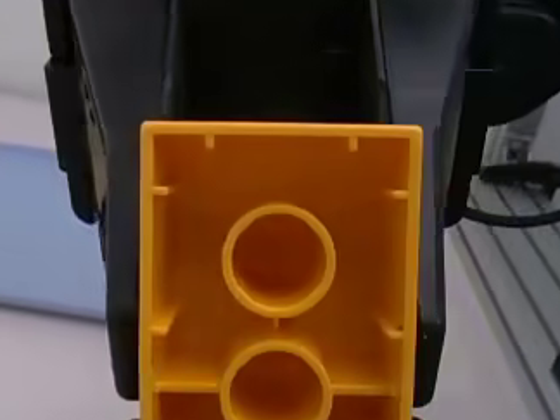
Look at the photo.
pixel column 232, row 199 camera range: 0.08 m
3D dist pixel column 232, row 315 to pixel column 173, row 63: 0.05 m
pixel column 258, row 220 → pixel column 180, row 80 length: 0.05 m
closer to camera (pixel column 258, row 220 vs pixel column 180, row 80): pixel column 258, row 220
